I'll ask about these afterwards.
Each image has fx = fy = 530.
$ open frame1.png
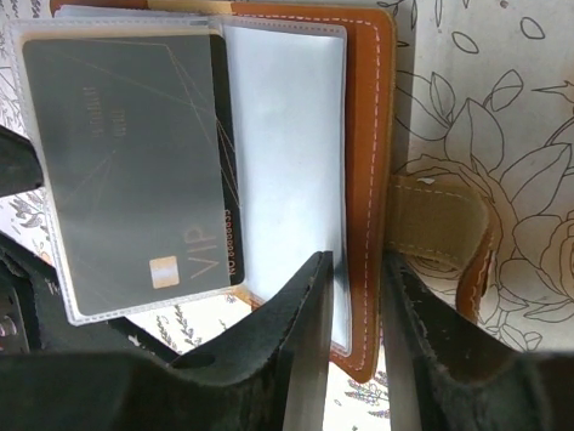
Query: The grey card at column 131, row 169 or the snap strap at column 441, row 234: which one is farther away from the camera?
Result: grey card
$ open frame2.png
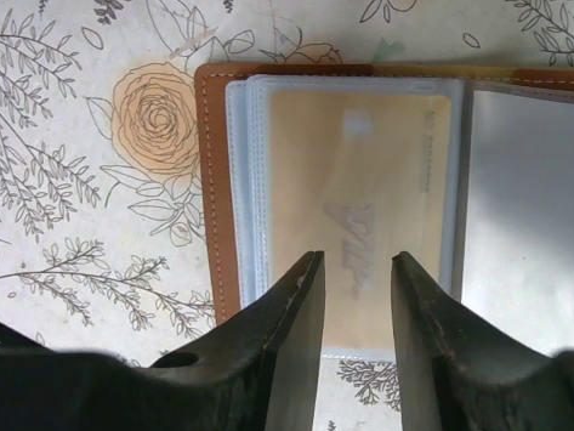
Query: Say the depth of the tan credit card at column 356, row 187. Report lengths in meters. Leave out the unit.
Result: 0.163
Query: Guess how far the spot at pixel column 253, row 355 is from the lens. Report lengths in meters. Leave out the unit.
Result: 0.078
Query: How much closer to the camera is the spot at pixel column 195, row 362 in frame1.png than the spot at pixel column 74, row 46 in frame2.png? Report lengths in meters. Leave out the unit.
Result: 0.114
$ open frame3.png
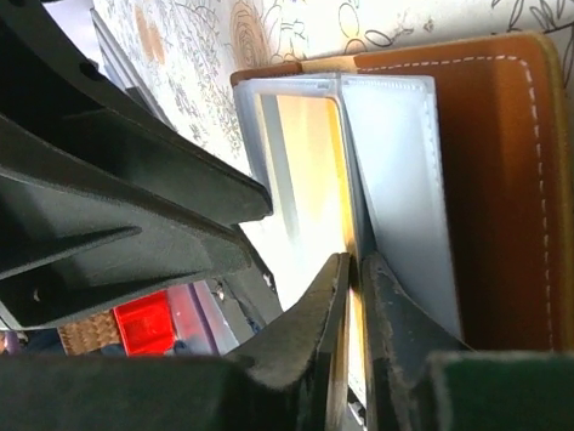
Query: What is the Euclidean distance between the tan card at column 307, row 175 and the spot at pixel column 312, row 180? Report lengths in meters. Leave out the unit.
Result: 0.004
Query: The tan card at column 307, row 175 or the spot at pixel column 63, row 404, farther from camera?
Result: tan card at column 307, row 175
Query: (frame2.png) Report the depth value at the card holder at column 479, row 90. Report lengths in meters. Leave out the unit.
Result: 0.145
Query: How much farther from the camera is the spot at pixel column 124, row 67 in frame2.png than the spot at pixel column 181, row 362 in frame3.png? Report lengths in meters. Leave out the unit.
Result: 0.151
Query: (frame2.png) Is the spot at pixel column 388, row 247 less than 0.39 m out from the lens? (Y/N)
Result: Y
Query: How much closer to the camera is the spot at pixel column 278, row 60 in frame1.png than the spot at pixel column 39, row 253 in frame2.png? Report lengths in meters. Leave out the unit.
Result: 0.078
